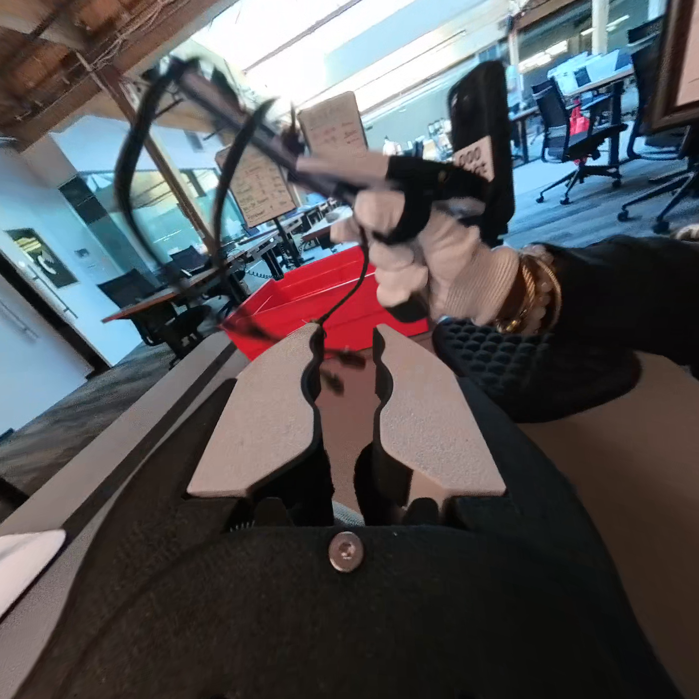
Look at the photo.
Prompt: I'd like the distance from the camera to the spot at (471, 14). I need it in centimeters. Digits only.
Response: 452.8

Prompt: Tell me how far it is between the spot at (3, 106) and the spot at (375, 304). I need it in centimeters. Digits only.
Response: 622.1

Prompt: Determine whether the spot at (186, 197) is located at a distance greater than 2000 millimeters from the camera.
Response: yes

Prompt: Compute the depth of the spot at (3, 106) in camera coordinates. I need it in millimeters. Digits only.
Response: 3659

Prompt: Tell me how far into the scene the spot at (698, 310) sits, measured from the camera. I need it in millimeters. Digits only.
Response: 209

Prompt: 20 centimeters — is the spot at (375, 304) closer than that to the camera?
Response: no

